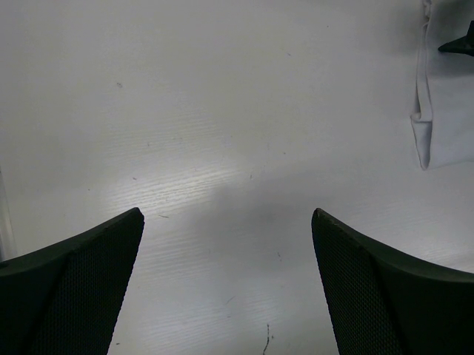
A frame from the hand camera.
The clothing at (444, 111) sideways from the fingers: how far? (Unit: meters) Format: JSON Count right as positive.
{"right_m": 0.277}

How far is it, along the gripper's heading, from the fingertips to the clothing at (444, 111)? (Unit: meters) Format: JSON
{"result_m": 0.231}

